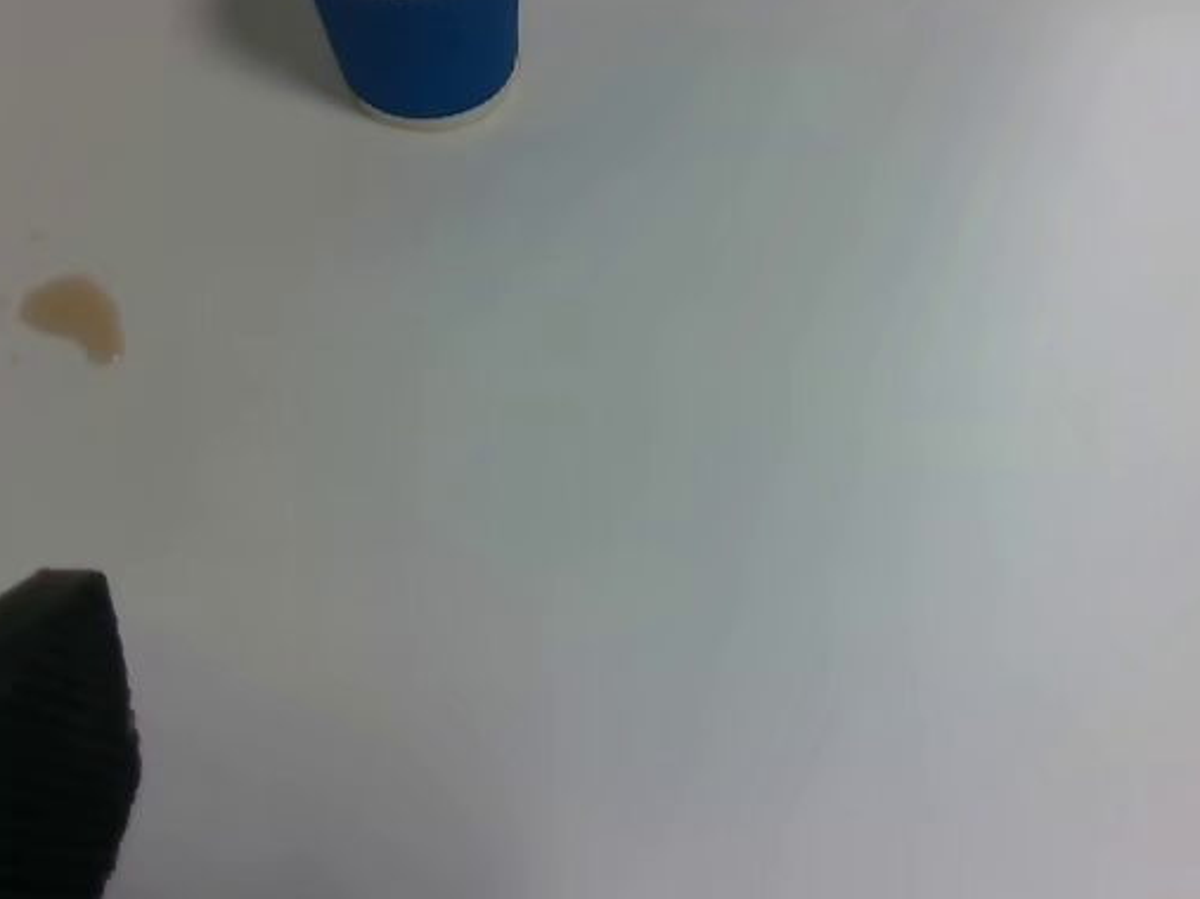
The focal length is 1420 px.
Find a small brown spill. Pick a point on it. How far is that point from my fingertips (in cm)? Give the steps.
Where the fingertips would meet: pixel (744, 705), depth ≈ 12.0 cm
Small brown spill: pixel (69, 308), depth ≈ 41.2 cm
Ahead = object depth - fingertip depth = 41.2 - 12.0 = 29.2 cm
Right of the fingertips ≈ -18.2 cm
Down from the fingertips ≈ -4.0 cm
Distance = √(ahead² + right² + down²) = √(29.2² + (-18.2)² + (-4.0)²) = 34.6 cm
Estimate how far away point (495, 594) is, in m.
0.361
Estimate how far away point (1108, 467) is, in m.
0.389
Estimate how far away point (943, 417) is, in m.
0.398
